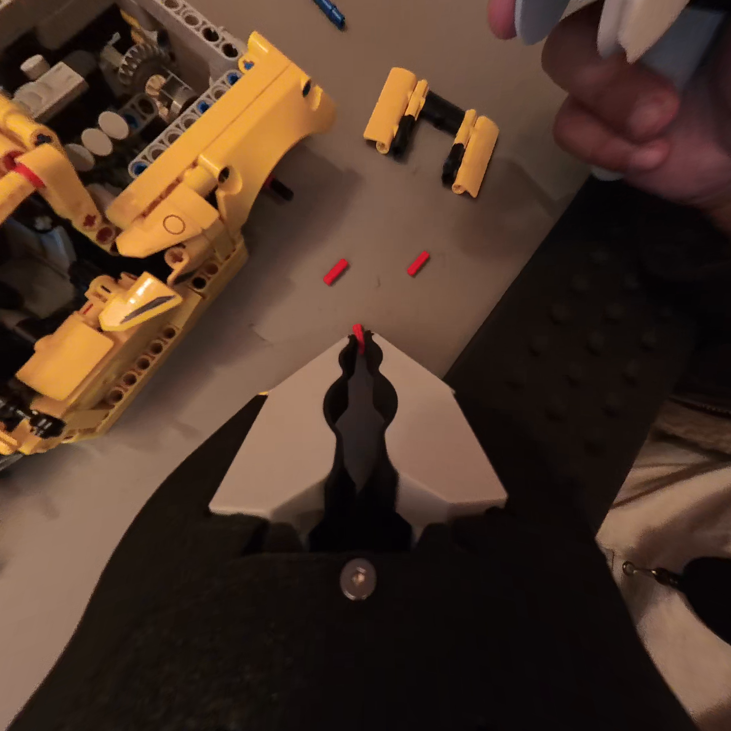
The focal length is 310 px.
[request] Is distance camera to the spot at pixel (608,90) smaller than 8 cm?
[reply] No.
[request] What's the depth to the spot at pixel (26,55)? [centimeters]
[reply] It's 10.8 cm away.
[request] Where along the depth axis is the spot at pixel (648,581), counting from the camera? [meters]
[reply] It's roughly 0.151 m from the lens.
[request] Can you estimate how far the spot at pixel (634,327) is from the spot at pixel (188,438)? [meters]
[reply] Somewhere around 0.230 m.
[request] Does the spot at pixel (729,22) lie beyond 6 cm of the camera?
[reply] Yes.
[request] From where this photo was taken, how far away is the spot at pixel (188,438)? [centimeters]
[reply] 13.6 cm or so.
